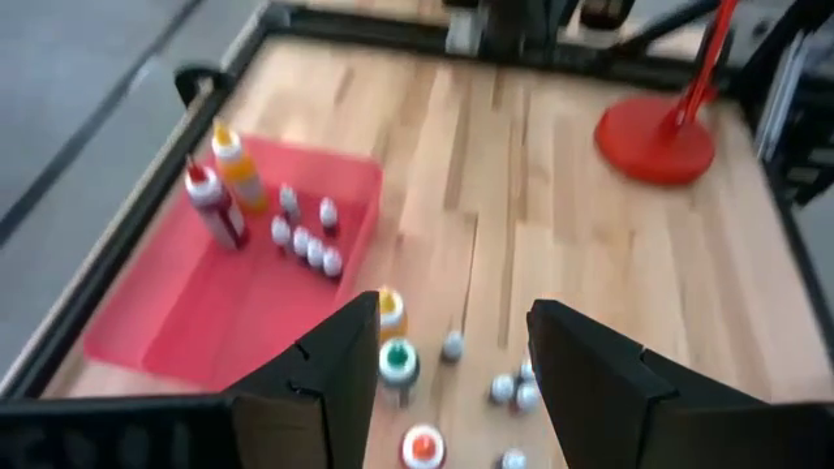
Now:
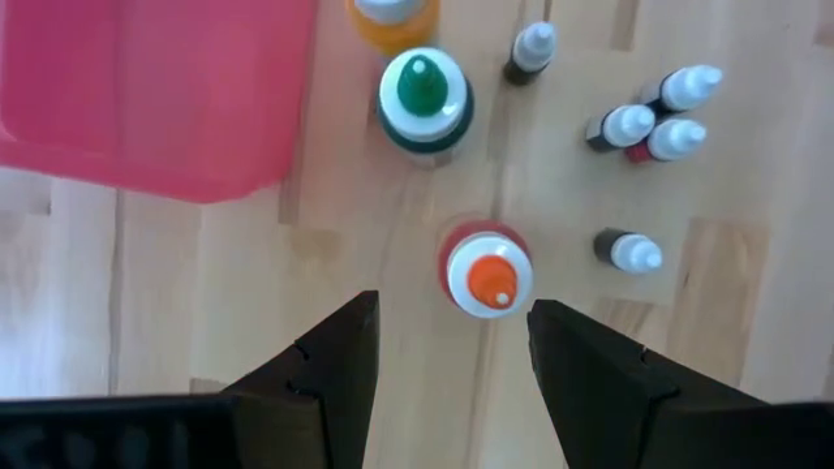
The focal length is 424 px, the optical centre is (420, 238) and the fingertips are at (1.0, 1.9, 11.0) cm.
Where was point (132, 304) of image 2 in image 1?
out of view
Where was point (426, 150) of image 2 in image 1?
[397, 385]
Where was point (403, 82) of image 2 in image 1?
[390, 351]
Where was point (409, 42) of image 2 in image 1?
[392, 335]
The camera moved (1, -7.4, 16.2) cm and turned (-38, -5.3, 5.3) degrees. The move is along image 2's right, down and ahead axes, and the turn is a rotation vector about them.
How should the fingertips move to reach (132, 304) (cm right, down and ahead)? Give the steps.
Match in image 1: out of view, so can't triangulate
Depth by eye ≈ 24.2 cm
Right of the camera ≈ -16.7 cm
Down from the camera ≈ 3.8 cm
Offset = (right, down, depth) − fingertips = (-16.7, 3.8, 24.2) − (1.0, 1.9, 11.0) = (-17.7, 1.9, 13.2) cm
Between the fingers? no
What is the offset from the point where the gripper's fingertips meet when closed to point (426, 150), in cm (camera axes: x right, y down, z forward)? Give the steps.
Match in image 1: (397, 385)
Lens distortion: small
Without the rotation = (397, 385) rotated by (38, 5.3, -5.3) degrees = (438, 93)
Shift in y = 93 − 150 = -57 px
Pixels from centre = 93 − 238 = -145 px
Depth = (focal length × move down − pixels from centre × move ahead) / shift = (424 × (-7.4) − (-145) × 16.2) / (-57) = (-3137.6 − (-2349)) / (-57) = -788.6 / (-57) = 13.8 cm
Right of the camera = (x − centre x) × depth / focal length = (426 − 420) × 13.8 / 424 = 0.2 cm
Down from the camera = (y − centre y) × depth / focal length = (150 − 238) × 13.8 / 424 = -2.9 cm
Offset = (right, down, depth) − fingertips = (0.2, -2.9, 13.8) − (1.0, 1.9, 11.0) = (-0.8, -4.8, 2.8) cm
Between the fingers? no
